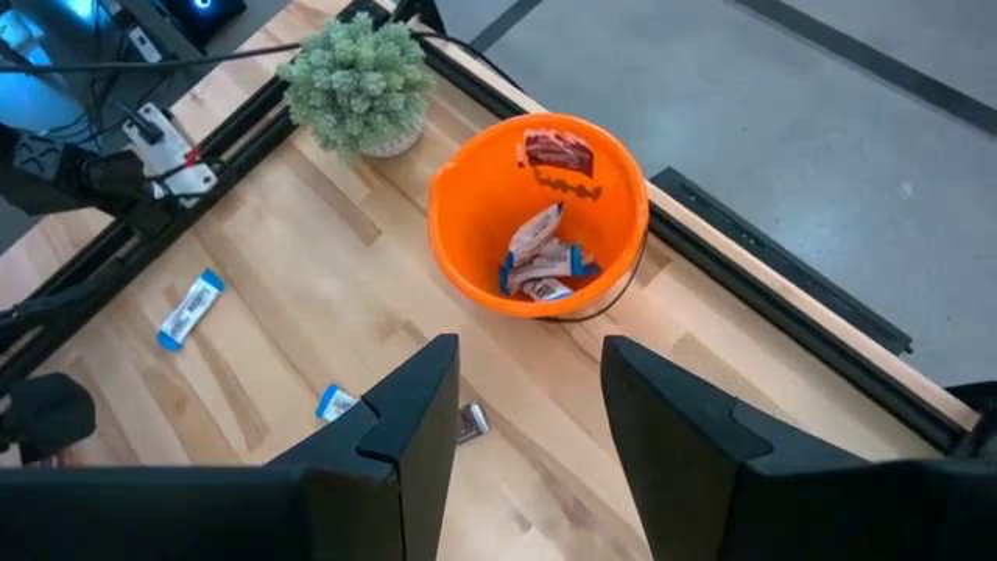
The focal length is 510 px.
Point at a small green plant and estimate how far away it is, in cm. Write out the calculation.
Location: (359, 78)
Opposite edges: (290, 111), (422, 54)
Size in pixels = √((422 - 290)² + (111 - 54)²) = 144 px
Real size ≈ 14.8 cm
Distance from the camera = focal length × real size / size in pixels = 510 × 14.8 / 144 = 52.4 cm
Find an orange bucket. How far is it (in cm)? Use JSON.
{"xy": [493, 189], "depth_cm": 46.2}
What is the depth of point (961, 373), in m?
1.128
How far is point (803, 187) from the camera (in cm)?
134.7
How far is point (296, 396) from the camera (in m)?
0.524
